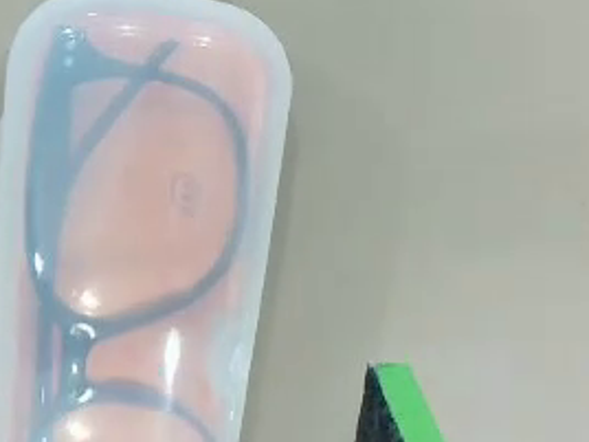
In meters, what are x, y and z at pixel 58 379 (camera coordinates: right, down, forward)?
(-0.061, 0.042, 0.197)

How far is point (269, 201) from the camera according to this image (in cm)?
19.6

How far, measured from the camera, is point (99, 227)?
0.623ft

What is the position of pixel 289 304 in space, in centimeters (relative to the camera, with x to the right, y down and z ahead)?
(-0.1, 2.2, 20.4)

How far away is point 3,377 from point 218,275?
6.3 cm

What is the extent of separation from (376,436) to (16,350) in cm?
10.5

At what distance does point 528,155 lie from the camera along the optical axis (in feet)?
0.675

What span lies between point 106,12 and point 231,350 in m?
0.091

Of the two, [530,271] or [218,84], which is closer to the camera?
[218,84]

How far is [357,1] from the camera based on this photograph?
0.188m

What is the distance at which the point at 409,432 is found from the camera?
12.0 cm

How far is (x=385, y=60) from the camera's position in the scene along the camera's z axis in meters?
0.193

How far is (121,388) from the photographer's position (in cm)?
20.1

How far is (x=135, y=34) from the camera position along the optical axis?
0.179 m

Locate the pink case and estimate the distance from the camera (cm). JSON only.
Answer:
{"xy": [139, 300], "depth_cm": 19.6}

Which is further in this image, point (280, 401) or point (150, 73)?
point (280, 401)

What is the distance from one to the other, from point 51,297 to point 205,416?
0.052m

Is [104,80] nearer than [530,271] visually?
Yes
